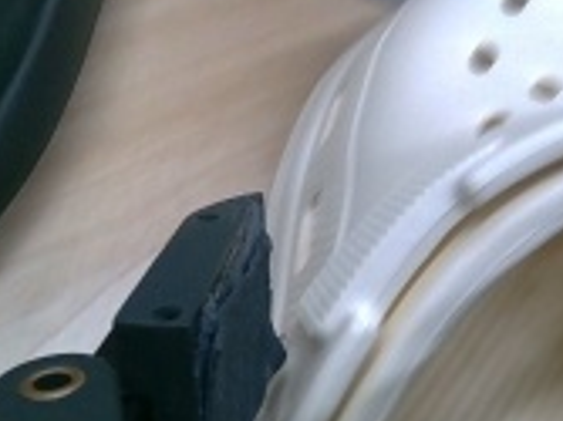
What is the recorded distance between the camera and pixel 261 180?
20.1 centimetres

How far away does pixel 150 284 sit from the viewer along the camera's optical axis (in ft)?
0.27

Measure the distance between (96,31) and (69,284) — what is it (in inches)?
3.15

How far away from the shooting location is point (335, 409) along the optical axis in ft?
0.31

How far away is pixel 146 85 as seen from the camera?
0.21m

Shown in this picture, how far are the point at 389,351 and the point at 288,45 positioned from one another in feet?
0.50

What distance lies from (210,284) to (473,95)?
0.302 feet

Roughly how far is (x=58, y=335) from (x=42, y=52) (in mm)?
68

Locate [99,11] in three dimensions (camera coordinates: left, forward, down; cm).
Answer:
(5.2, 22.2, -5.7)

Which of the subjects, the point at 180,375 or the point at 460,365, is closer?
the point at 180,375

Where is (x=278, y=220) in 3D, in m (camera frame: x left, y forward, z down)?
(0.000, 0.184, 0.003)

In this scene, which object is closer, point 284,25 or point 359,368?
point 359,368

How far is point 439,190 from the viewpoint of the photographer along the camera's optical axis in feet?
0.32

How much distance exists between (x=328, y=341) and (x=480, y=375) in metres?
0.10

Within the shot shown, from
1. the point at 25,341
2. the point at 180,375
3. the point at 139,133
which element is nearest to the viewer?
the point at 180,375

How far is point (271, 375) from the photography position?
10.0cm

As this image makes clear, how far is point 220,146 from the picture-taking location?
0.20 meters

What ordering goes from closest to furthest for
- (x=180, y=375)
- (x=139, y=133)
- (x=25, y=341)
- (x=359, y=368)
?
(x=180, y=375) < (x=359, y=368) < (x=25, y=341) < (x=139, y=133)

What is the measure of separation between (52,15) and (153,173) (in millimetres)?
45

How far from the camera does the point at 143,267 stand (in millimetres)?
181

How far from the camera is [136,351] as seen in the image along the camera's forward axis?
0.245 feet

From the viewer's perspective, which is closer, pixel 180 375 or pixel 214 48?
pixel 180 375

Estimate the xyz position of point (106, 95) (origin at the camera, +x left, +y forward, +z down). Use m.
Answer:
(0.046, 0.207, -0.031)
